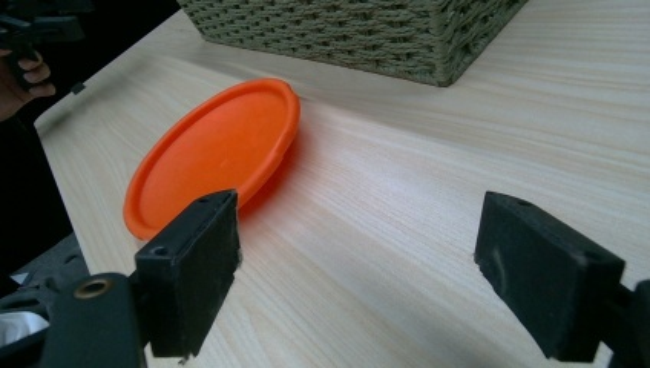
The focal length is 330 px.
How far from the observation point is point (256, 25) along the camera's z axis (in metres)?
0.33

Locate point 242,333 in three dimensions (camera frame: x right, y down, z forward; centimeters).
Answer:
(-4.0, 7.4, 16.5)

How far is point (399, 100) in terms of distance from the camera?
0.738ft

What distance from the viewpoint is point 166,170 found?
273 mm

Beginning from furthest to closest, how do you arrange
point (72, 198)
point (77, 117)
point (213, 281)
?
point (77, 117), point (72, 198), point (213, 281)

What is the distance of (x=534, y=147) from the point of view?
165 millimetres

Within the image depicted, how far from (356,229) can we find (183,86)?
1.025 feet

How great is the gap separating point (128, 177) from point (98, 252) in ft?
0.26

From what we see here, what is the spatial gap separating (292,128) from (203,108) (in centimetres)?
12.6

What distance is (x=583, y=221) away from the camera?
0.14m

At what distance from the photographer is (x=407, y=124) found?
0.21 metres

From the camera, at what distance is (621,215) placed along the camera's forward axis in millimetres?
132

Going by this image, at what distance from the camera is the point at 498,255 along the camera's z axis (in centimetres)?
8.6

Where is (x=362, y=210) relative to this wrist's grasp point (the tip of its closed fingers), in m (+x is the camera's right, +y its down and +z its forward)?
(0.012, 0.008, 0.069)

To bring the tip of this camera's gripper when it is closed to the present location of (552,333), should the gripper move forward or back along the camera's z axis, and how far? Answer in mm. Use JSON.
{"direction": "back", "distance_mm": 44}

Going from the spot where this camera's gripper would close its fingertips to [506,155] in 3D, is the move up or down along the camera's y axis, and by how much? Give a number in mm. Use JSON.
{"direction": "up", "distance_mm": 21}

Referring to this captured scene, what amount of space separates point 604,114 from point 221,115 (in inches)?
10.13

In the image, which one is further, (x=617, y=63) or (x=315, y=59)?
(x=315, y=59)

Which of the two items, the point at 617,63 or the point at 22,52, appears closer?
the point at 617,63

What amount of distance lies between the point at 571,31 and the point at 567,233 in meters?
0.20

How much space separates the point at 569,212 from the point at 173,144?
28.4cm

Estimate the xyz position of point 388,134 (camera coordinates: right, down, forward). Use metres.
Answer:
(0.040, -0.031, 0.210)

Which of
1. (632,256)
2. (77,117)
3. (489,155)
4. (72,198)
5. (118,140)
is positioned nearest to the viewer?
(632,256)

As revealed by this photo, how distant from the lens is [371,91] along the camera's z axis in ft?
0.80

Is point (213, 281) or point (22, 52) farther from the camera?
point (22, 52)

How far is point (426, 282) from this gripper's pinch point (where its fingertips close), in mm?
61

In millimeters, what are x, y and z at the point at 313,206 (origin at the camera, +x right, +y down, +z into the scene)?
(-7, 13, 197)
